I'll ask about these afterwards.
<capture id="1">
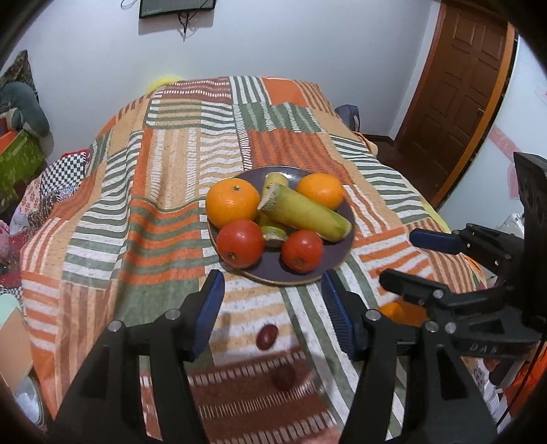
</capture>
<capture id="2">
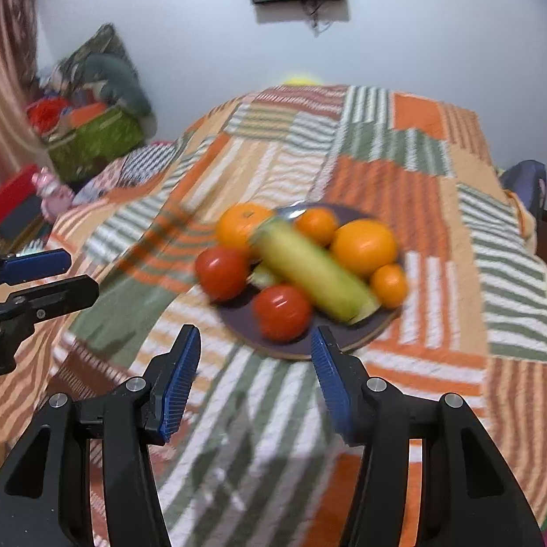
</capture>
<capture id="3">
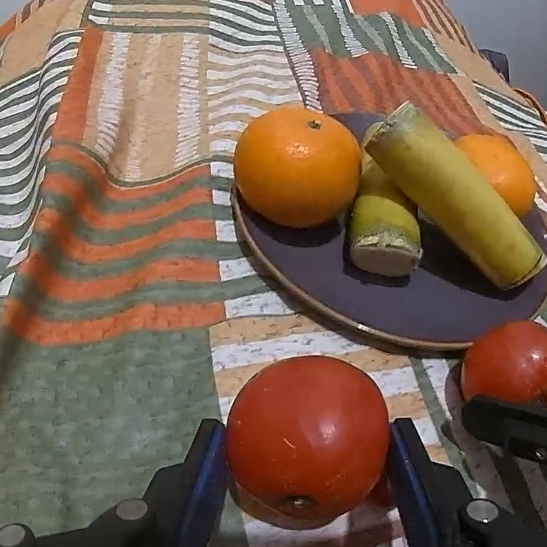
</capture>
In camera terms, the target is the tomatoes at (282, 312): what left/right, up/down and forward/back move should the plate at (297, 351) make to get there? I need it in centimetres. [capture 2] 1.3 cm to the left; 3.2 cm up; 0.4 cm back.
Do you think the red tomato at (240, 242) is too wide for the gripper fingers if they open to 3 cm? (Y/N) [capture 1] Y.
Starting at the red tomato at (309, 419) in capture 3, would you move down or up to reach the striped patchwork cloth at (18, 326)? Up.
